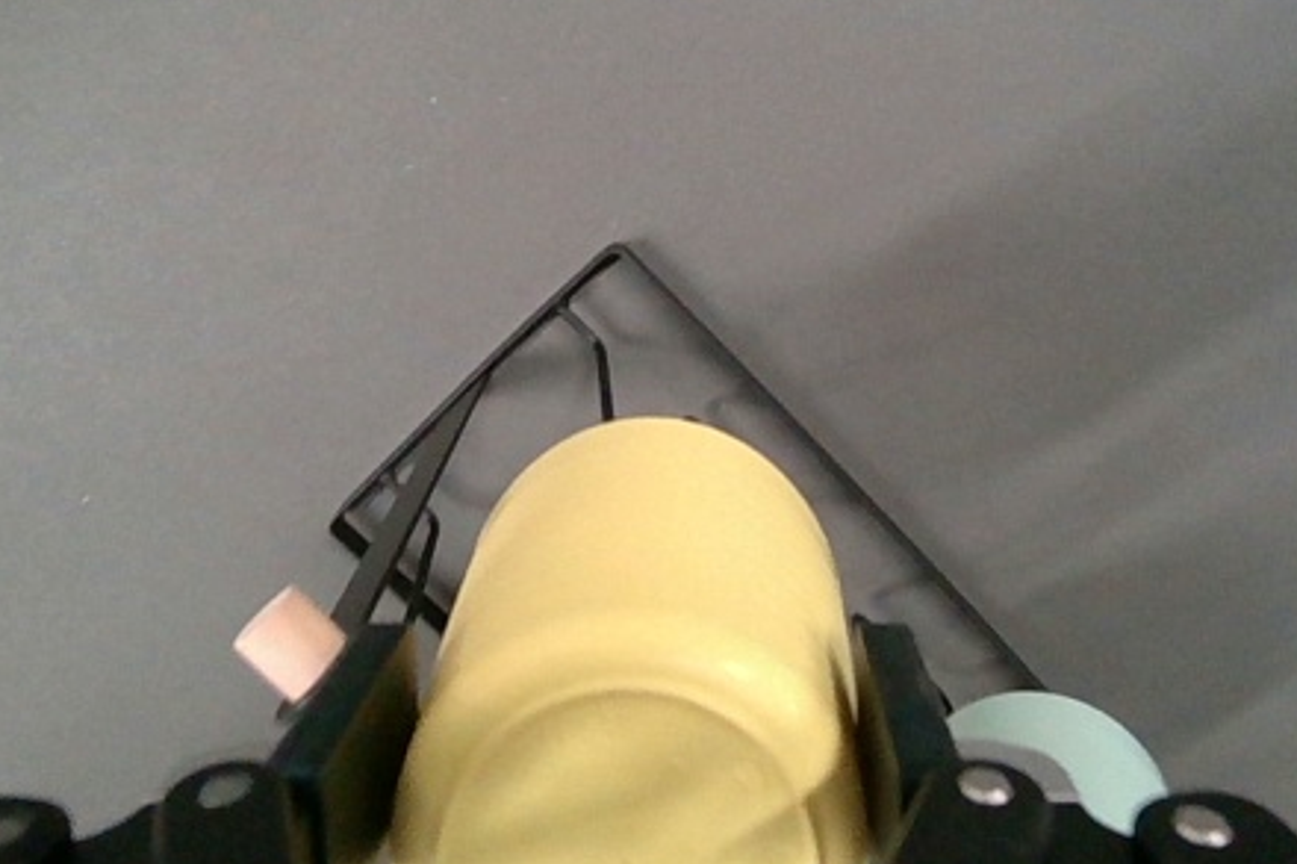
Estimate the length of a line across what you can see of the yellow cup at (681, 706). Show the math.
Actual span ≈ 5.3 cm
Endpoints: (422, 706), (859, 706)
Apparent span = 859 - 422 = 437 px
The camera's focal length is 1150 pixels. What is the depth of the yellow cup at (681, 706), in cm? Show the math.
Depth = focal length × actual span / apparent span = 1150 × 5.3 / 437 = 13.9 cm
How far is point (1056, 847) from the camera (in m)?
0.111
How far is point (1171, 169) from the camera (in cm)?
35.6
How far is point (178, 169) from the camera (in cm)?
34.9
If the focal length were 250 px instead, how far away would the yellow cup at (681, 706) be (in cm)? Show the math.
Depth = focal length × actual span / apparent span = 250 × 5.3 / 437 = 3.0 cm
